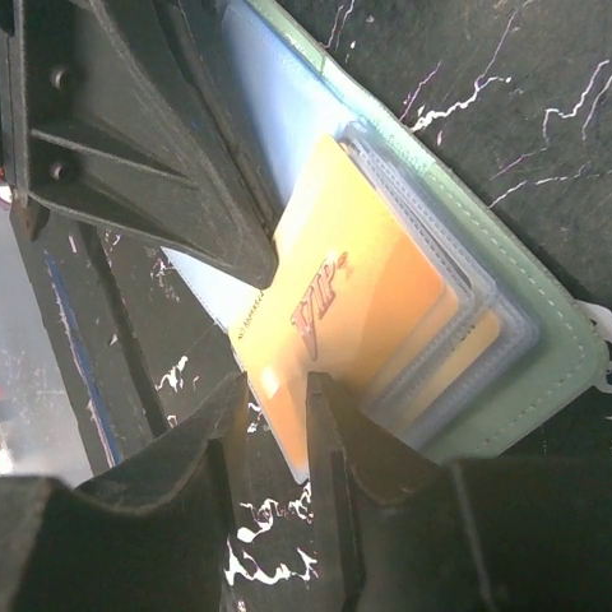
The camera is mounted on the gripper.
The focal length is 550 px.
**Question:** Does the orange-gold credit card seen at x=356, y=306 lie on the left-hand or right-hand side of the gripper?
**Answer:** right

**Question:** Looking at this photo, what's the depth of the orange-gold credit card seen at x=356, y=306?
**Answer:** approx. 14.1 centimetres

